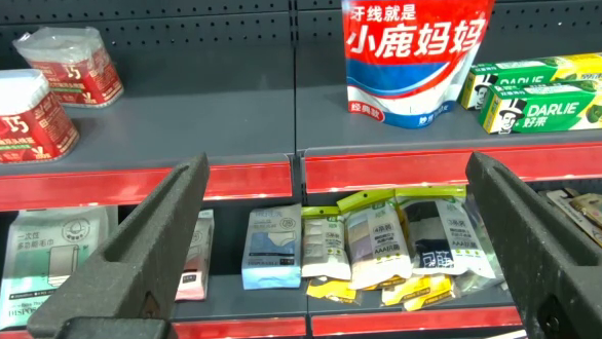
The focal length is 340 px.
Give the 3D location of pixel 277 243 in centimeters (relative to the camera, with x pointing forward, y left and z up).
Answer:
(73.1, 4.7, -15.7)

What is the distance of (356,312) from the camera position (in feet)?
2.17

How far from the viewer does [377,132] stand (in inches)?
15.19

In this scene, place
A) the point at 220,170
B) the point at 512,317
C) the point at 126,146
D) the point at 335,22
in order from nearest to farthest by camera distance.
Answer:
1. the point at 220,170
2. the point at 126,146
3. the point at 335,22
4. the point at 512,317

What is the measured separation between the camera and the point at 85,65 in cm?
42.6

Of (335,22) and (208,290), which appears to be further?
(208,290)

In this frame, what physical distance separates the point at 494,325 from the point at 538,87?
51.4 centimetres

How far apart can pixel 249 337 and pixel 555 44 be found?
766 mm

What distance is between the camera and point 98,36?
0.43m

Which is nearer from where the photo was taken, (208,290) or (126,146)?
(126,146)

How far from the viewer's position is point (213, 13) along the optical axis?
558 mm

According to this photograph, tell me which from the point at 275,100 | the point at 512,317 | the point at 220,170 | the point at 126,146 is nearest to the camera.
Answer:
the point at 220,170

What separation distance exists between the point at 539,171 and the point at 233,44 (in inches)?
19.05

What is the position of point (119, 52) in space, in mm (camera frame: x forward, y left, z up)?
(593, 303, 196)

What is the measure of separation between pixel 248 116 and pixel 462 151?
0.25 metres

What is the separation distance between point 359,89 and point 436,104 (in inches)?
3.36

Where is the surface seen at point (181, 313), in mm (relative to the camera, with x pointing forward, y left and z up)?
(686, 234, -285)

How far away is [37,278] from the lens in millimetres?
680

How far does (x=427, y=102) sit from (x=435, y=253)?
0.36 metres

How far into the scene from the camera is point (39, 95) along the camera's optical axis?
360mm

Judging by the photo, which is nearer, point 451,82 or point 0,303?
point 451,82

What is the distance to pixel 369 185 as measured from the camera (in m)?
0.37

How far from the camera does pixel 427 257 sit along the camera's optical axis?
625 mm
